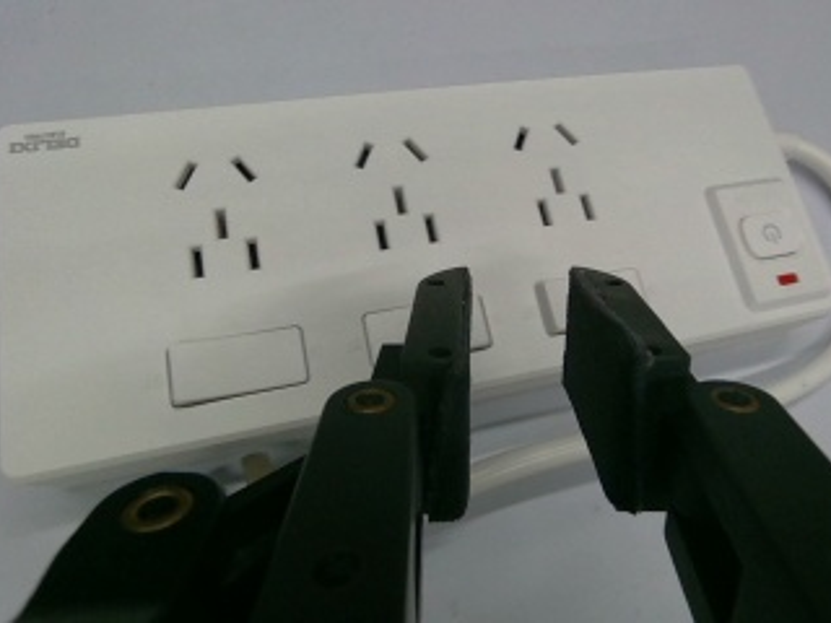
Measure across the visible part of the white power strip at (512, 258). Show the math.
True size ≈ 20.8 cm
Endpoints: (0, 305), (812, 231)
Size in pixels = √((812 − 0)² + (305 − 231)²) = 815 px
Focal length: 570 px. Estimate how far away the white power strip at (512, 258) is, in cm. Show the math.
Depth = focal length × true size / size in pixels = 570 × 20.8 / 815 = 14.5 cm
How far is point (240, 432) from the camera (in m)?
0.124
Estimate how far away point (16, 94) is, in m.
0.163
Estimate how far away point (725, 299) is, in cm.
15.5
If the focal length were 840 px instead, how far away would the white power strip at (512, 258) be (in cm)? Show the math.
Depth = focal length × true size / size in pixels = 840 × 20.8 / 815 = 21.4 cm
